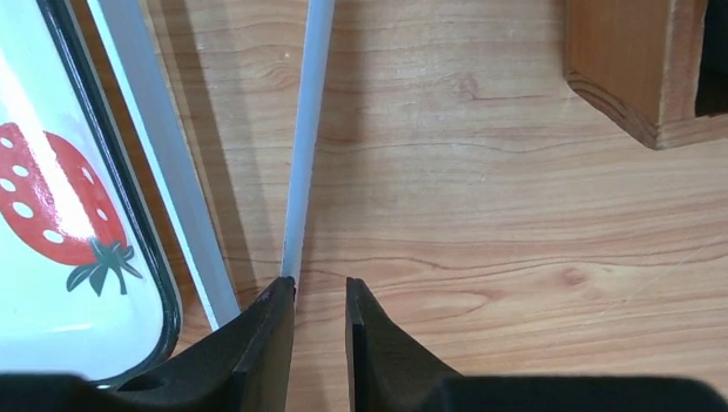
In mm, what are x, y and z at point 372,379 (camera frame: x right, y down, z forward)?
(1, 27, 77)

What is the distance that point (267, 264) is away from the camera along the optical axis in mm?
175

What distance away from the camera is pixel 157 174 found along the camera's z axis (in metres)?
0.141

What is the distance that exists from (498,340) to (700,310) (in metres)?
0.077

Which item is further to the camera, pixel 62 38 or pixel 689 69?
pixel 62 38

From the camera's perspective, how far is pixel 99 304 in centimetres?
18.0

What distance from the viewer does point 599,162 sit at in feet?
0.534

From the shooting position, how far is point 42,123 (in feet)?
0.478

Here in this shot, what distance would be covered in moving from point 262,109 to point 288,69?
0.014 meters

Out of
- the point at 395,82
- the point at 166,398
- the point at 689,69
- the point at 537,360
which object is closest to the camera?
the point at 166,398

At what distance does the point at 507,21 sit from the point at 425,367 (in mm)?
100

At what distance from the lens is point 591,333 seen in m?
0.200

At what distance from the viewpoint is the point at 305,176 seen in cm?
15.5

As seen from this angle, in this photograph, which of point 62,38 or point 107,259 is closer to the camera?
point 62,38

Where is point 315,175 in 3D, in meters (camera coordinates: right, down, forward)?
(-0.016, -0.010, 0.160)

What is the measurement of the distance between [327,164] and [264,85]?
0.031m

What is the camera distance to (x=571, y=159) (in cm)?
16.2

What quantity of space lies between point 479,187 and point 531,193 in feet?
0.057

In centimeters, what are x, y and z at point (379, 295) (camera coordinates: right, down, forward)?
(0.6, 3.3, 18.5)

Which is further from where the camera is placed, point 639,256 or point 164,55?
point 639,256

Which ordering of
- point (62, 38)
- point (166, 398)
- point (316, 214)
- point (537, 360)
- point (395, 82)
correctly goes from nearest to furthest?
point (166, 398), point (62, 38), point (395, 82), point (316, 214), point (537, 360)

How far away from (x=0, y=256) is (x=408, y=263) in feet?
0.466

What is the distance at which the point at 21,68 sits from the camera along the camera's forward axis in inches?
5.41
